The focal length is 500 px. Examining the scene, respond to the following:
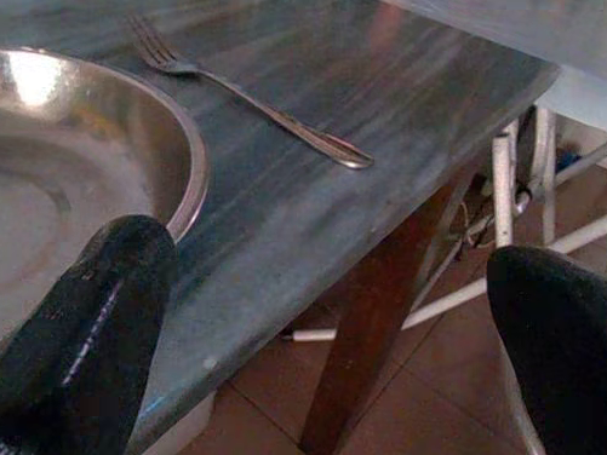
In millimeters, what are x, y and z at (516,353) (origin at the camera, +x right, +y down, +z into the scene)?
(40, 24, 92)

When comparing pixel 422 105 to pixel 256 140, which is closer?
pixel 256 140

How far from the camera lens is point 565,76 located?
0.421 metres

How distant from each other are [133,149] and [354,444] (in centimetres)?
82.2

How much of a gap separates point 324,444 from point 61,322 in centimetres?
79.6

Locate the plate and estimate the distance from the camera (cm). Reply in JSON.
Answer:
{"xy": [13, 174], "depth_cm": 18.4}

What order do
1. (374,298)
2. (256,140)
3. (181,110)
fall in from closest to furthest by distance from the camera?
(181,110), (256,140), (374,298)

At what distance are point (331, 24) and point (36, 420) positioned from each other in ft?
1.344

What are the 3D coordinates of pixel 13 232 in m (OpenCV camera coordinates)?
(-0.098, 0.002, 0.164)

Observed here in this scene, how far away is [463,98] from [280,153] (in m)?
0.164

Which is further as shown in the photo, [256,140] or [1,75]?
[256,140]

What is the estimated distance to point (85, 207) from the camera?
178 millimetres

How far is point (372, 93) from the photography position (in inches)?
12.34

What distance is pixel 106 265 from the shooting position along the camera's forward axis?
7.6 centimetres

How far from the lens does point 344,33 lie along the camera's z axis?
1.318 feet

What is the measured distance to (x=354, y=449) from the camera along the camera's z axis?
0.874 m

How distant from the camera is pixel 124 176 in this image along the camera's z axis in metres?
0.190

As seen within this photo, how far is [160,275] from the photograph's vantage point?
9.1 centimetres
